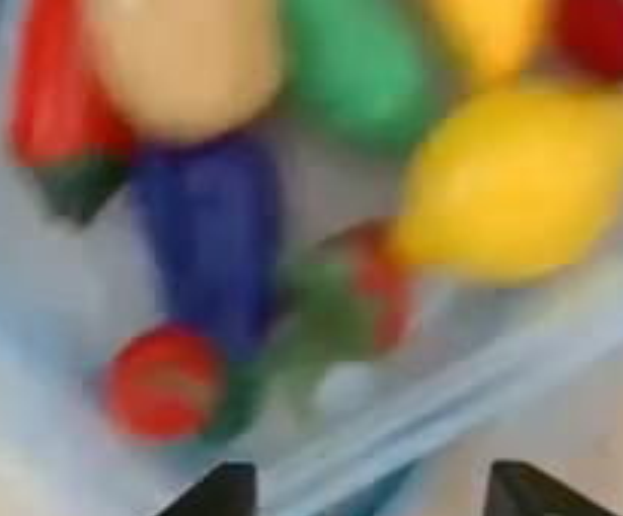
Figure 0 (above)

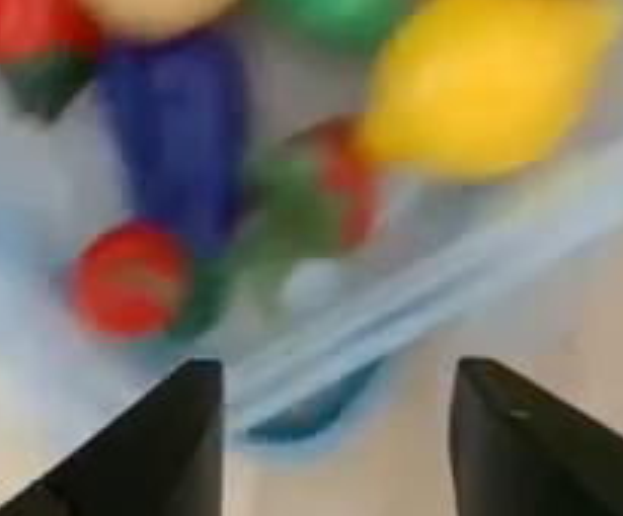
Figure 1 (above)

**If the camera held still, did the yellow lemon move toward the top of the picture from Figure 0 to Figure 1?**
yes

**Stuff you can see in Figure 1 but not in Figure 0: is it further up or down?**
down

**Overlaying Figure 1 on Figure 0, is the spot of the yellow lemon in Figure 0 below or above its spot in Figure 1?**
below

